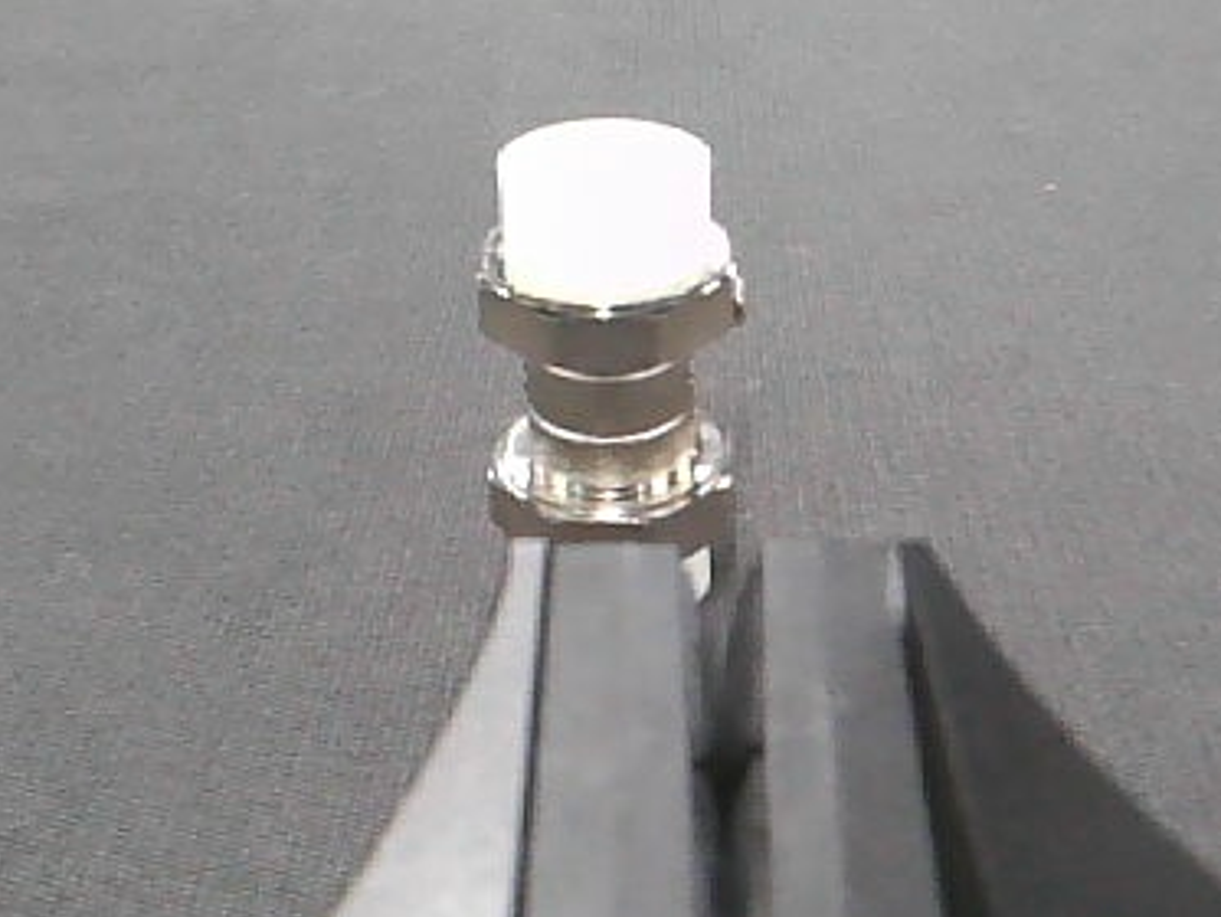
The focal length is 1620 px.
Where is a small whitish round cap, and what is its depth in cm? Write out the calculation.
Pixel: (607, 194)
Endpoints: (503, 217), (709, 207)
Apparent span = sqrt((709 - 503)**2 + (217 - 207)**2) = 206 px
Actual span ~ 3.7 cm
Distance from the camera = focal length * actual span / apparent span = 1620 * 3.7 / 206 = 29.1 cm
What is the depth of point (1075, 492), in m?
0.369
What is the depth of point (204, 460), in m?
0.377
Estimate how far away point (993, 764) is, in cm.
8.6
